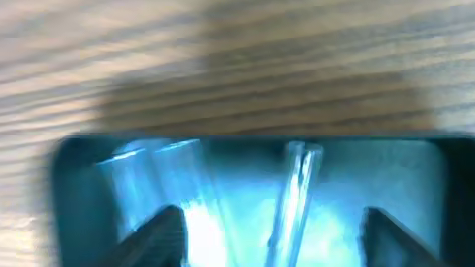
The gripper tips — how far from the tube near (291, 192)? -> Around 6.8 cm to the tube near (291, 192).
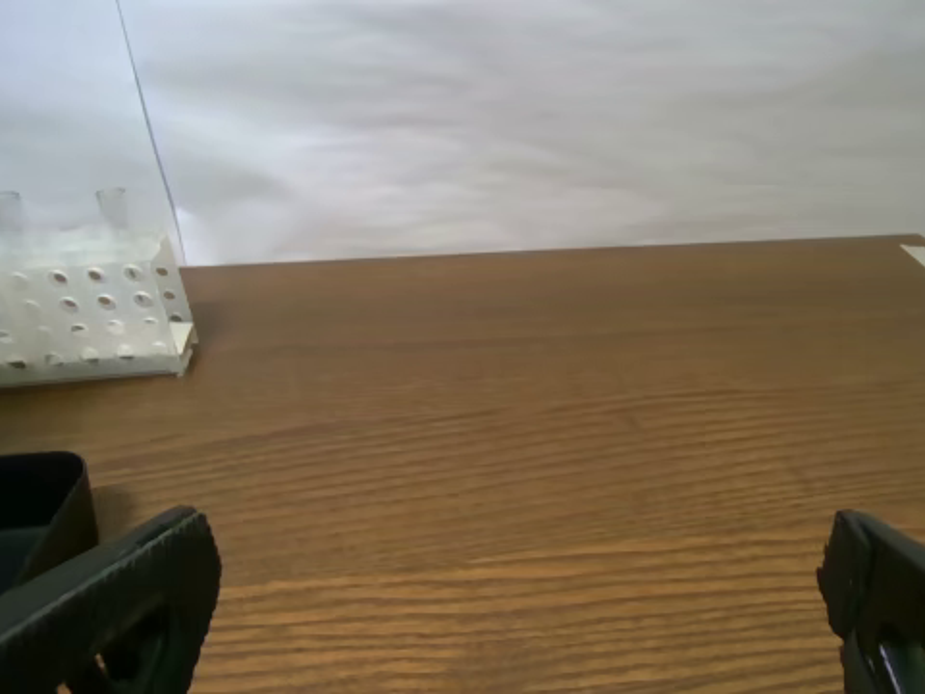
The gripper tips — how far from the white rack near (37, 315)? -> Around 44.0 cm to the white rack near (37, 315).
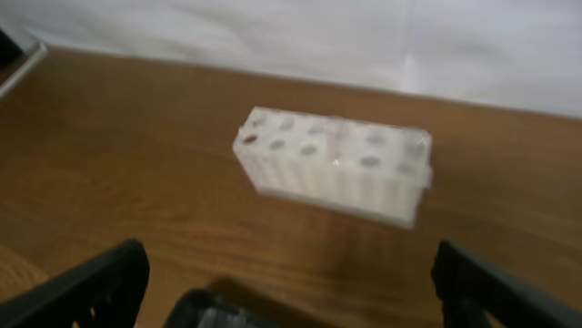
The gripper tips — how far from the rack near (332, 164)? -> Around 17.5 cm to the rack near (332, 164).
